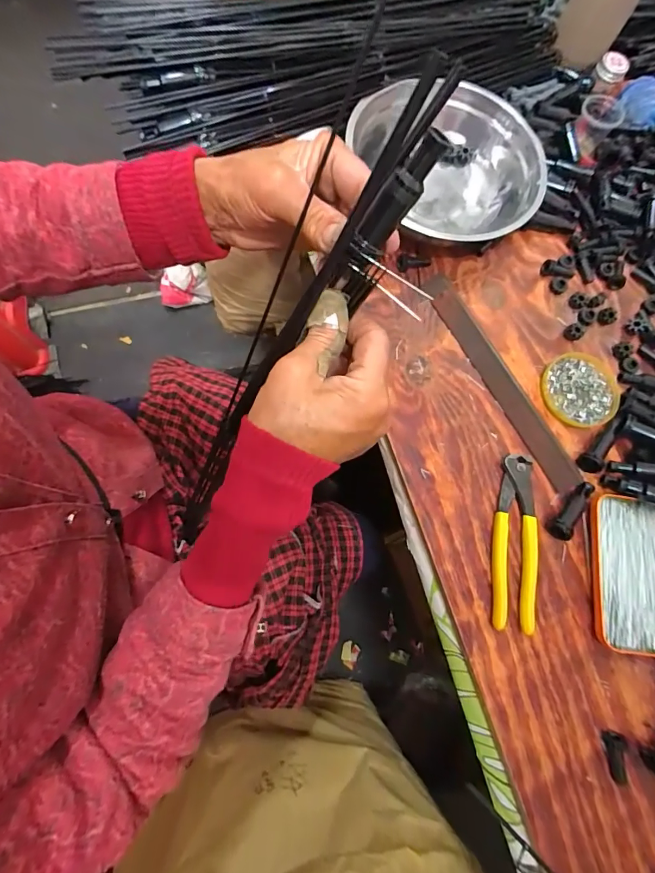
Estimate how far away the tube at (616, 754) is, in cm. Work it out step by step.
Edges: (610, 730), (623, 786)
Actual size parallel to the image plane: about 5.0 cm
Apparent size = sqrt((623 - 610)^2 + (786 - 730)^2) = 57 px
Focal length: about 420 px
Depth = focal length * actual size / apparent size = 420 * 5.0 / 57 = 36.8 cm
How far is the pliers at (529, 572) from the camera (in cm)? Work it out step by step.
Edges: (520, 455), (520, 629)
Actual size parallel to the image plane: about 17.0 cm
Apparent size = 629 - 455 = 174 px
Depth = focal length * actual size / apparent size = 420 * 17.0 / 174 = 41.0 cm
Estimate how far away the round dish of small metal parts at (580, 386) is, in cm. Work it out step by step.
Edges: (540, 390), (620, 390)
Actual size parallel to the image plane: about 8.9 cm
Apparent size = 620 - 540 = 80 px
Depth = focal length * actual size / apparent size = 420 * 8.9 / 80 = 46.7 cm
